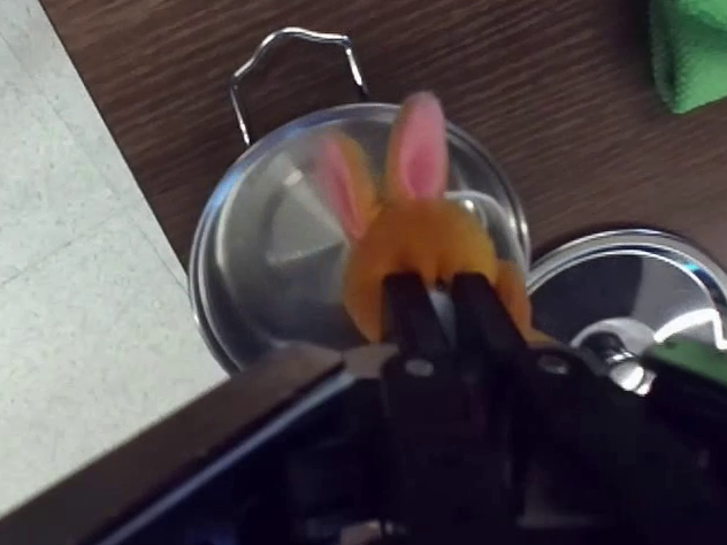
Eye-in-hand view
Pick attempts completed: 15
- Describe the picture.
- A black gripper holds an orange plush toy with long ears over a shiny metal pot on a dark wooden table, with a lid and a green cloth nearby.
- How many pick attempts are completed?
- 15 pick attempts are completed.
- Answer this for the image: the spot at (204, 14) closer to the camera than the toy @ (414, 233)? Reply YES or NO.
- NO
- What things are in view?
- An orange plush toy with pink-lined ears, a metal pot, a metal lid, a green cloth and a black gripper are in view on a dark wood surface.
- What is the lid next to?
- The metal pot.
